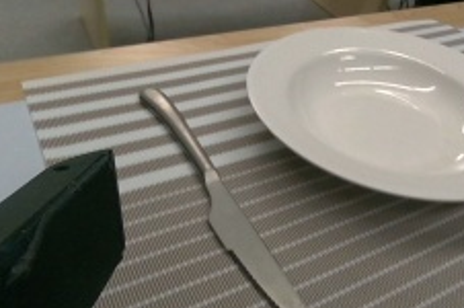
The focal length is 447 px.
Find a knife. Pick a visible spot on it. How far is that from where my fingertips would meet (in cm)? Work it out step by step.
Where the fingertips would meet: at (325, 168), depth ≈ 11.2 cm
Knife: at (230, 218), depth ≈ 25.7 cm
Ahead = object depth − fingertip depth = 25.7 − 11.2 = 14.5 cm
Right of the fingertips ≈ -4.1 cm
Down from the fingertips ≈ 3.1 cm
Straight-line distance = √(ahead² + right² + down²) = √(14.5² + (-4.1)² + 3.1²) = 15.4 cm
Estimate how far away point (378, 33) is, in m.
0.396
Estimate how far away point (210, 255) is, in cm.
24.0
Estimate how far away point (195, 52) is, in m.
0.445
